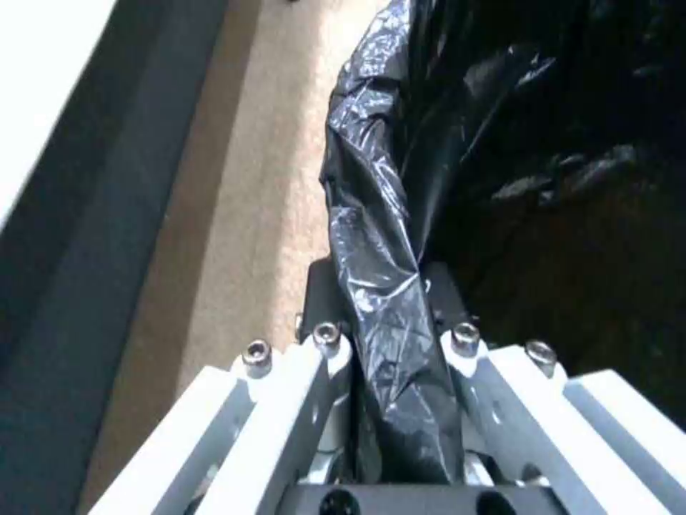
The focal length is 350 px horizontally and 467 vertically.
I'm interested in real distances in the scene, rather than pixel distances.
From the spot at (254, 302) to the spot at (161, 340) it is 15.3 cm.
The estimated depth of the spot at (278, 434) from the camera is 6.6 cm.
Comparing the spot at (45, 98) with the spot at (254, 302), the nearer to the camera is the spot at (45, 98).
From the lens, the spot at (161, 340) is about 51.5 cm away.
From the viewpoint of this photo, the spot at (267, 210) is 56.0 cm away.
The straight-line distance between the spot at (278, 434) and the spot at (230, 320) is 45.6 cm.
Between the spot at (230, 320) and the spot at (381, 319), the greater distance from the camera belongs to the spot at (230, 320).
